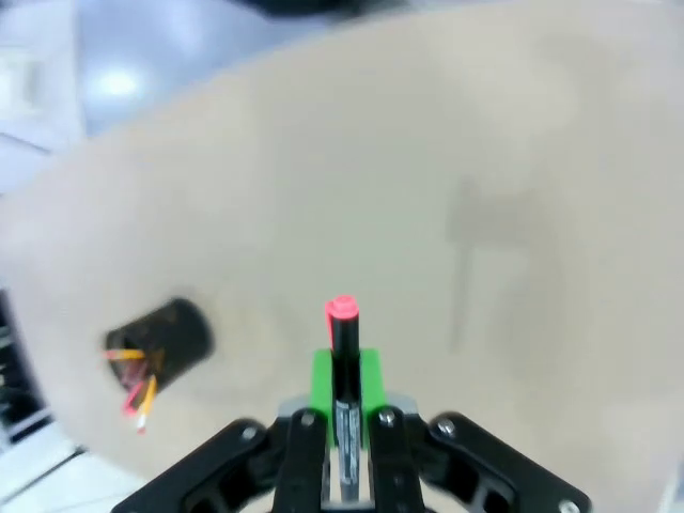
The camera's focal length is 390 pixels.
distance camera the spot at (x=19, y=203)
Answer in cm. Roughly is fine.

The spot at (x=19, y=203) sits about 54 centimeters away.

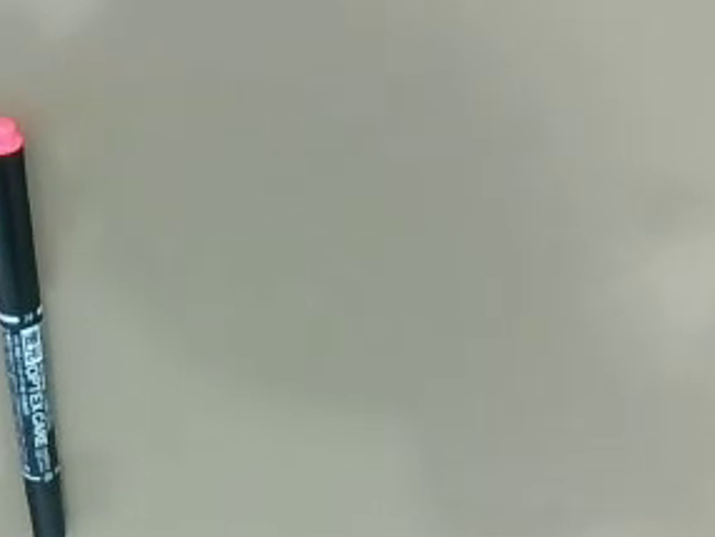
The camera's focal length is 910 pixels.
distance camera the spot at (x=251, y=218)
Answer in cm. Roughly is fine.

The spot at (x=251, y=218) sits about 21 centimeters away.

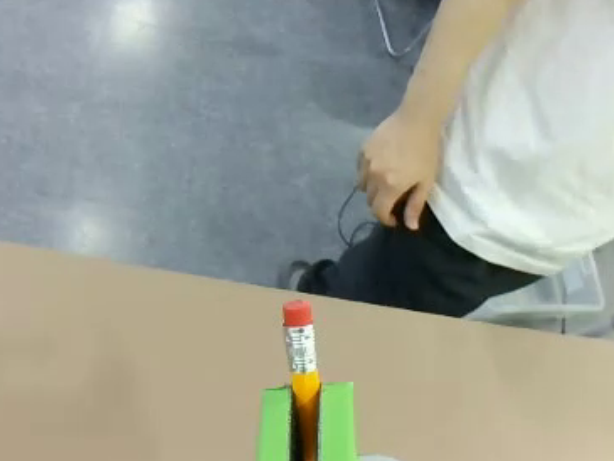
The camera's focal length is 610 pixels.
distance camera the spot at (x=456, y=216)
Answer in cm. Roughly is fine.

The spot at (x=456, y=216) sits about 65 centimeters away.

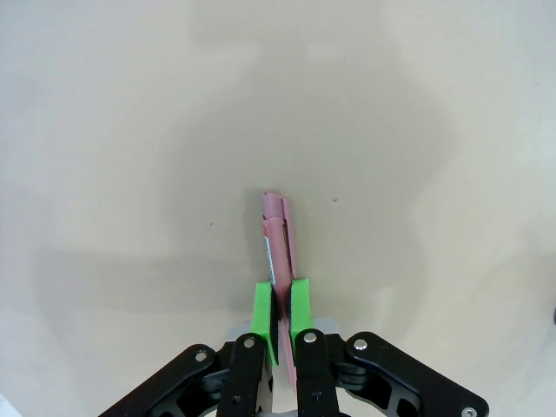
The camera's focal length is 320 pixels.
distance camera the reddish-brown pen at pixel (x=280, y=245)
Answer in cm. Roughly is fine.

The reddish-brown pen at pixel (x=280, y=245) sits about 14 centimeters away.

